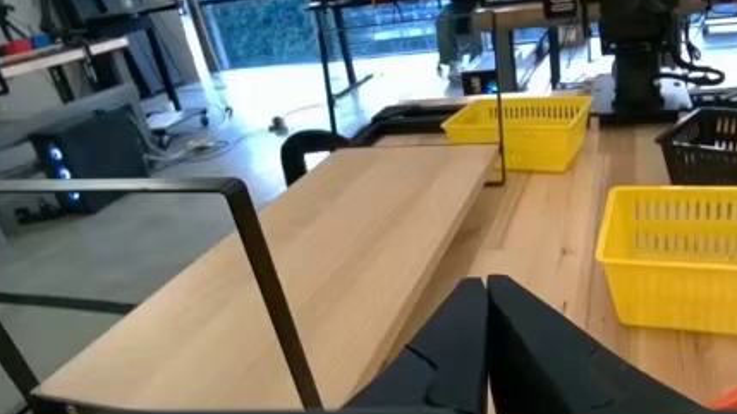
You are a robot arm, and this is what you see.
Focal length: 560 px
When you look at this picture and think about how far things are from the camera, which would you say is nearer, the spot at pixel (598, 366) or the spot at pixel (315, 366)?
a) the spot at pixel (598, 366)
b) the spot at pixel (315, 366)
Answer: a
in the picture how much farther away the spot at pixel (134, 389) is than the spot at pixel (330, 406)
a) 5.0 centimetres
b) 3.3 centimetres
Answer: a
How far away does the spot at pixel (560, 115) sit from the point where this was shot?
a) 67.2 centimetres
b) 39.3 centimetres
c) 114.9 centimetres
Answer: a
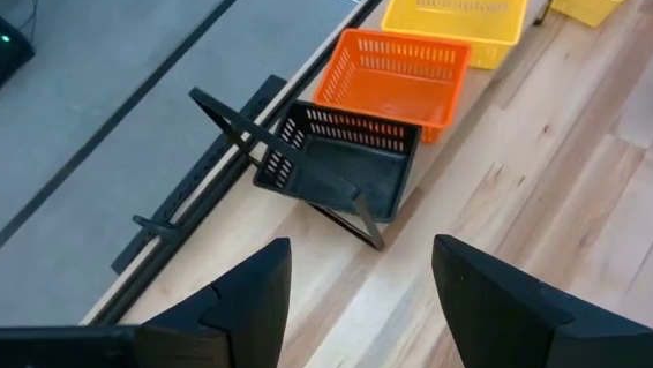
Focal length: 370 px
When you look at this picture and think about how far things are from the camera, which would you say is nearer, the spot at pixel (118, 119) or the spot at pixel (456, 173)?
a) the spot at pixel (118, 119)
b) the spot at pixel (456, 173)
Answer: b
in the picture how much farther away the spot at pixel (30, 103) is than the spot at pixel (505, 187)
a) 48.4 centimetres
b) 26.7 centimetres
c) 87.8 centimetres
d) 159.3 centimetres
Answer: d
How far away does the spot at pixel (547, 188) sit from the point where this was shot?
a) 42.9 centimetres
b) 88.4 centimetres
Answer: a
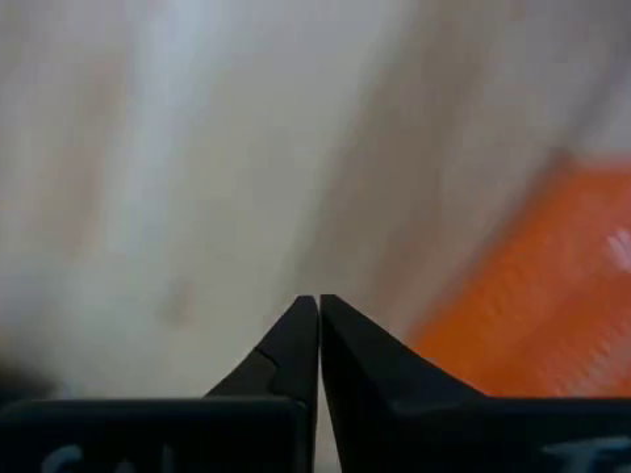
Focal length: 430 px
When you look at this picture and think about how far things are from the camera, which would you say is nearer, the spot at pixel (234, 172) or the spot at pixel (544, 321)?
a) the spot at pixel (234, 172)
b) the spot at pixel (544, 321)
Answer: a
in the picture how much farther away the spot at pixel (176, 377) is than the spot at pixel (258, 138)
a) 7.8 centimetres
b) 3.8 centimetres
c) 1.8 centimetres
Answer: b
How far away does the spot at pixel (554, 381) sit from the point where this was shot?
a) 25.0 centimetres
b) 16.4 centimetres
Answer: a
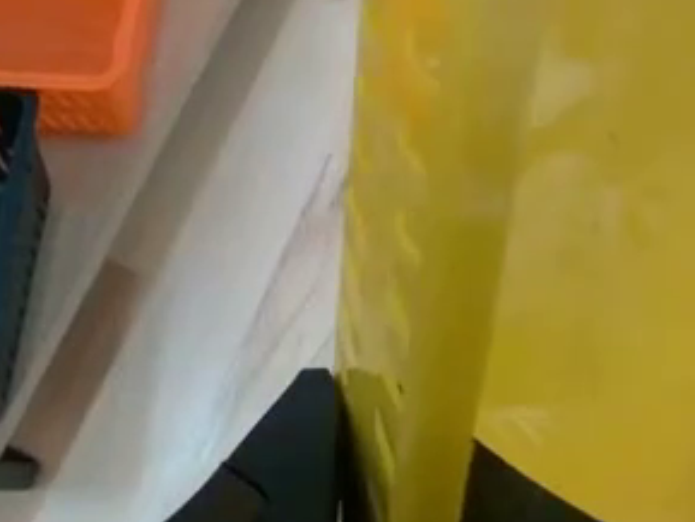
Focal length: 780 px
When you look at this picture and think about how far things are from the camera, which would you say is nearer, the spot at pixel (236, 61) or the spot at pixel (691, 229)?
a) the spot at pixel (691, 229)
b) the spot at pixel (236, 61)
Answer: a
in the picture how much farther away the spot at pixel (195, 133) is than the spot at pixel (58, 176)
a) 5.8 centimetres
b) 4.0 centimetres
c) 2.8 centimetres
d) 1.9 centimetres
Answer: a
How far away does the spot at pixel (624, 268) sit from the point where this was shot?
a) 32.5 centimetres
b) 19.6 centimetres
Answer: b
